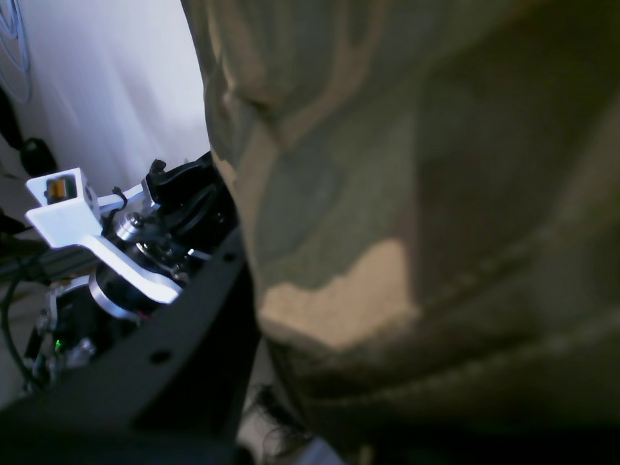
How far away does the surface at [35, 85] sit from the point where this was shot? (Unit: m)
around 0.493 m
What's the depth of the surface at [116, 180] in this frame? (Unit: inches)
around 17.5 in
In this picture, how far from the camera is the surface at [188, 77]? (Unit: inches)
around 10.5 in
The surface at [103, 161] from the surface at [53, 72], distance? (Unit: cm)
around 11.9 cm
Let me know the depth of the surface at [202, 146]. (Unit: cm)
around 29.3 cm
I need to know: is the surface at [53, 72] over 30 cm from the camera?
yes
